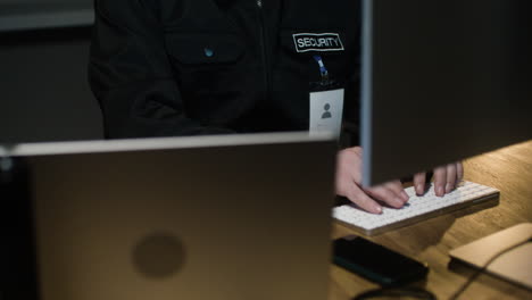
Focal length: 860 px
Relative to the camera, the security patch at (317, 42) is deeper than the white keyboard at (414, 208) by 43.1cm.
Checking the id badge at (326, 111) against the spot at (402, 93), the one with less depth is the spot at (402, 93).
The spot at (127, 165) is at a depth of 89.1cm.
